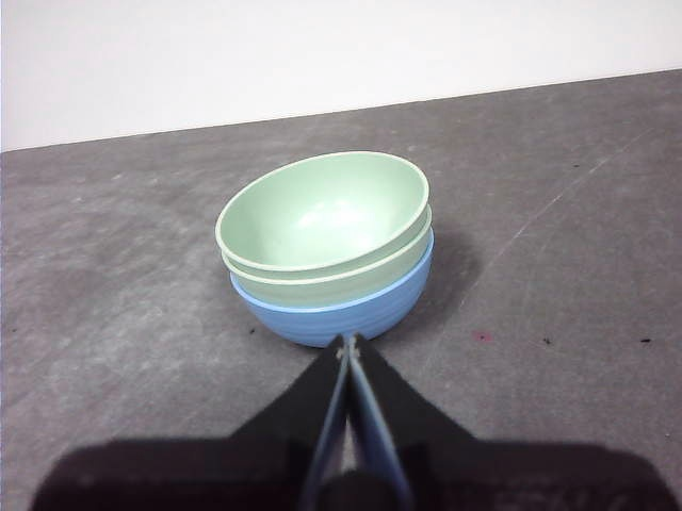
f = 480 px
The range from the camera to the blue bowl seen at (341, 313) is 267 mm.
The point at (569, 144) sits 505 mm from the camera.
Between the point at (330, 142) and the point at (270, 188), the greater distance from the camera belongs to the point at (330, 142).
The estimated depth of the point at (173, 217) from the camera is 537 mm.
